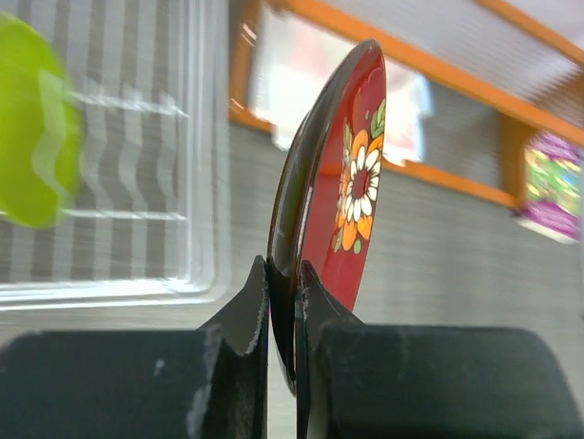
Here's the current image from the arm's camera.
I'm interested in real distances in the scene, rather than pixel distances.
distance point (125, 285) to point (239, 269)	11 cm
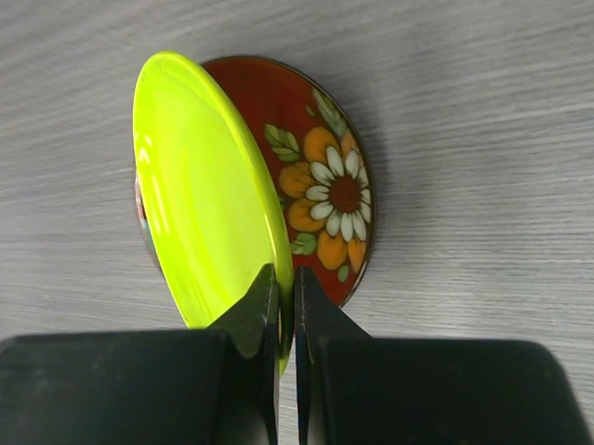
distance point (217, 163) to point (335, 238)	7 cm
